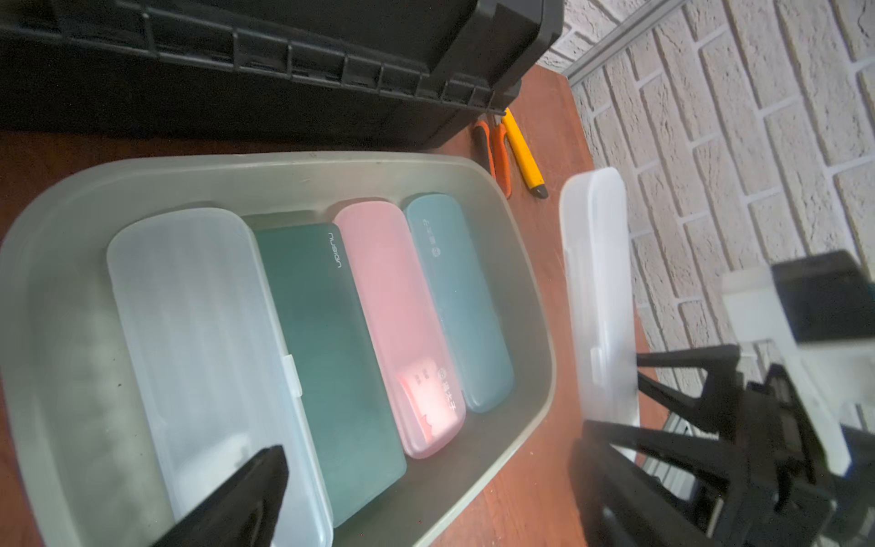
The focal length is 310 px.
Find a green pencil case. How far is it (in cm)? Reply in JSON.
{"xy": [353, 430], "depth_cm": 22.6}
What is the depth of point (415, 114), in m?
0.26
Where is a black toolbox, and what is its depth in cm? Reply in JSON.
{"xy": [326, 73], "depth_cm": 18.4}
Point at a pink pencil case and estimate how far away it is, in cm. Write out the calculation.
Position in the image: (420, 380)
Endpoints: (366, 202), (440, 447)
Size in pixels = √((440 - 366)² + (447 - 202)²) = 256 px
True size ≈ 22.1 cm
Distance from the camera = focal length × true size / size in pixels = 310 × 22.1 / 256 = 26.8 cm
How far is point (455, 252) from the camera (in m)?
0.34
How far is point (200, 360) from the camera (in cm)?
18.5
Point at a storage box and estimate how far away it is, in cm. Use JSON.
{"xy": [77, 416], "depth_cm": 13.0}
